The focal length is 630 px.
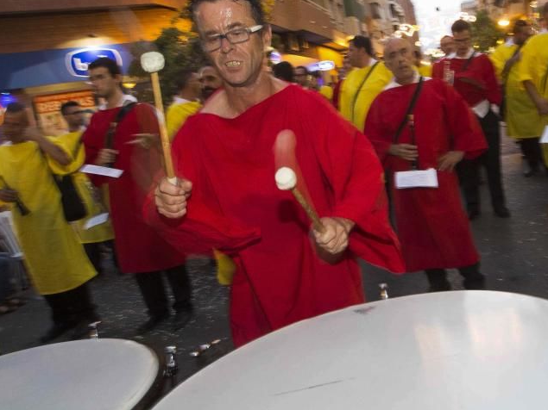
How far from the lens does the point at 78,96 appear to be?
14.4 m

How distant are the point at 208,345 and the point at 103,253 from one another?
22.8ft

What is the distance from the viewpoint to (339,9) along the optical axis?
38.6 metres

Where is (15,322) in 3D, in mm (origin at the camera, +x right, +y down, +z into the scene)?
(-2404, 1100, 5901)

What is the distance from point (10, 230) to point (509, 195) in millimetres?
5471

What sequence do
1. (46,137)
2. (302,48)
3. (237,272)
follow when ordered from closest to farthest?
1. (237,272)
2. (46,137)
3. (302,48)

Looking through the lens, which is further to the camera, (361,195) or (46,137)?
(46,137)

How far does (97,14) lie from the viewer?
567 inches

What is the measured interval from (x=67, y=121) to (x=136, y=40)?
550 cm

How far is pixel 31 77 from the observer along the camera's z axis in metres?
13.6

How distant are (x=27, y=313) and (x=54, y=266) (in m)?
1.73

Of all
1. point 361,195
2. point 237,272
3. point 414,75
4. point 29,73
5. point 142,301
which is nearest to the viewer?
point 361,195

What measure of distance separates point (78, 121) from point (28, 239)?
7.33 feet

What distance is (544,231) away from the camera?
532 centimetres

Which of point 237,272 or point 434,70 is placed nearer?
point 237,272

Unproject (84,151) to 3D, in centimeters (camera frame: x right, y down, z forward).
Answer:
(-139, -39, 468)

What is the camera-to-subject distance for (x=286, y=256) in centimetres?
197

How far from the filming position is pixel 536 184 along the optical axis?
23.9 feet

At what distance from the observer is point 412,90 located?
149 inches

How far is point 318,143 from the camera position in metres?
1.89

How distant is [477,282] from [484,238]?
5.86ft

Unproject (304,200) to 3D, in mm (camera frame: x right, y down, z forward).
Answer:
(63, -9, 1315)

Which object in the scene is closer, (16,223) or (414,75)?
(414,75)
